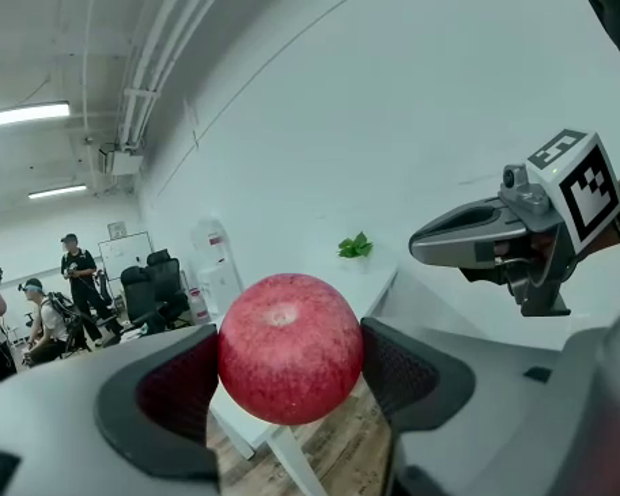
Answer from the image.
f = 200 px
nearer of the point at (318,152) and the point at (184,133): The point at (318,152)
direct distance the point at (422,284)–the point at (184,133): 2.66 m
camera range to the point at (422,284): 0.95 m
the point at (461,188) depth: 0.74 m
the point at (159,175)-the point at (211,136) closer to camera: The point at (211,136)
